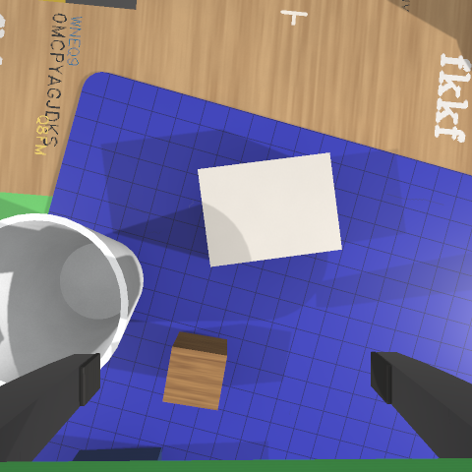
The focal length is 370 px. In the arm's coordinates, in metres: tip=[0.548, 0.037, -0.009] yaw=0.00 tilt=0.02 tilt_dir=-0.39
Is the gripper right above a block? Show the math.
Block: pixel (196, 371)
Where the gripper would land: (232, 318)
Gap right in the picture ~ -0.021 m
Gap up in the picture ~ -0.022 m
Picture right, in the arm's axes = (cos(yaw), sin(yaw)) = (cos(0.00), sin(0.00)) = (1.000, 0.000)
Picture up, in the arm's axes = (-sin(yaw), cos(yaw)) = (0.000, 1.000)
Move = gap right * picture right + gap up * picture up = -0.021 * (1.000, 0.000) + (-0.022) * (0.000, 1.000) = (-0.021, -0.022) m
New position = tip + move = (0.548, 0.037) + (-0.021, -0.022) = (0.527, 0.015) m
Distance to move = sqrt((-0.021)**2 + (-0.022)**2) = 0.030 m
Lined up (within 0.02 m)? 0.030 >= 0.02, so no
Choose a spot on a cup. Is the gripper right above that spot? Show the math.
Cup: pixel (38, 295)
Where the gripper would land: (232, 318)
Gap right in the picture ~ -0.110 m
Gap up in the picture ~ 0.020 m
Picture right, in the arm's axes = (cos(yaw), sin(yaw)) = (cos(0.00), sin(0.00)) = (1.000, 0.000)
Picture up, in the arm's axes = (-sin(yaw), cos(yaw)) = (0.000, 1.000)
Move = gap right * picture right + gap up * picture up = -0.110 * (1.000, 0.000) + 0.020 * (0.000, 1.000) = (-0.110, 0.020) m
New position = tip + move = (0.548, 0.037) + (-0.110, 0.020) = (0.438, 0.057) m
Distance to move = sqrt((-0.110)**2 + 0.020**2) = 0.112 m
Lined up (within 0.02 m)? 0.112 >= 0.02, so no
